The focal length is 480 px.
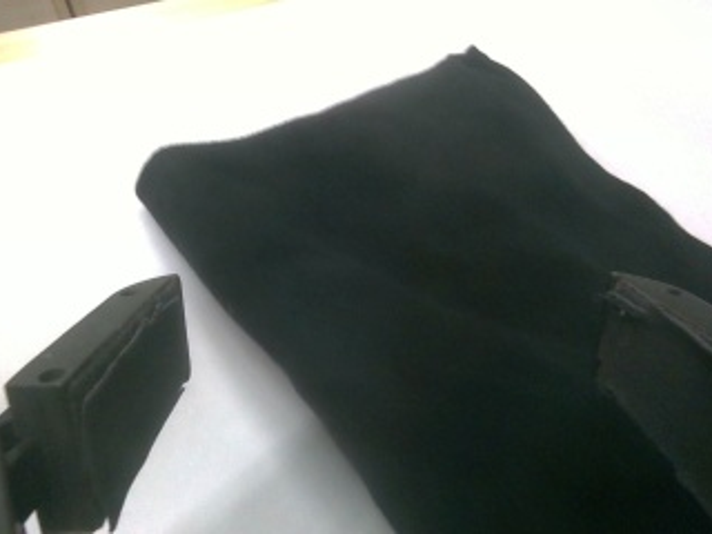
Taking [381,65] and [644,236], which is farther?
[381,65]

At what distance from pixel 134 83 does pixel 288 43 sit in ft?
0.33

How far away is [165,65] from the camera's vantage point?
0.28 metres

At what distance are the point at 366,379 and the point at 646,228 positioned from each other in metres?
0.14

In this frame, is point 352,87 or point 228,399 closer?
point 228,399

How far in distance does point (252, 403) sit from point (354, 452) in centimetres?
3.8

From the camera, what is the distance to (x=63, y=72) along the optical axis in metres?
0.27

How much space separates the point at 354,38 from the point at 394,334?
0.781ft

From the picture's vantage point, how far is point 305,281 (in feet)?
0.57

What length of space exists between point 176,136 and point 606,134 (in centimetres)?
22.4

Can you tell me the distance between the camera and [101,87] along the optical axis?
0.27 metres

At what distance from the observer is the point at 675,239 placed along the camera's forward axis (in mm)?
202

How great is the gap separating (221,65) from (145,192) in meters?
0.13

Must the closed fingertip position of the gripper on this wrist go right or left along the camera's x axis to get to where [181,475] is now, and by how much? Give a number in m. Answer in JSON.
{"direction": "left", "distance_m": 0.055}

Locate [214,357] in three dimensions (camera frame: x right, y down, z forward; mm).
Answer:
(-47, 30, 159)

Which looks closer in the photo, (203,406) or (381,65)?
(203,406)

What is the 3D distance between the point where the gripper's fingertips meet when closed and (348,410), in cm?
4.3

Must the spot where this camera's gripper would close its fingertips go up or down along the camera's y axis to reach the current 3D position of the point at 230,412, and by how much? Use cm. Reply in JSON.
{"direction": "down", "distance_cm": 3.7}

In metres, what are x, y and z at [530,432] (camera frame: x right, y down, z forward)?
(0.047, 0.045, 0.132)

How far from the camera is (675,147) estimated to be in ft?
0.84

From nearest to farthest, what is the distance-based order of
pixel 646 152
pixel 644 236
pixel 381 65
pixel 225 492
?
pixel 225 492 → pixel 644 236 → pixel 646 152 → pixel 381 65

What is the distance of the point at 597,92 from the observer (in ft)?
0.95

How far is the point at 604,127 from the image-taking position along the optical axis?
26.5cm

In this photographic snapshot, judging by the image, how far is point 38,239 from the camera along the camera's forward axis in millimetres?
188

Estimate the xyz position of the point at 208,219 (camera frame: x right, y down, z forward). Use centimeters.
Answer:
(-5.9, -1.9, 18.9)

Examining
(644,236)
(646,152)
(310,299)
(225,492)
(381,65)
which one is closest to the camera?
(225,492)

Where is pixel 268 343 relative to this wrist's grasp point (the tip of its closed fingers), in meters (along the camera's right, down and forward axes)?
(-0.036, 0.018, 0.047)
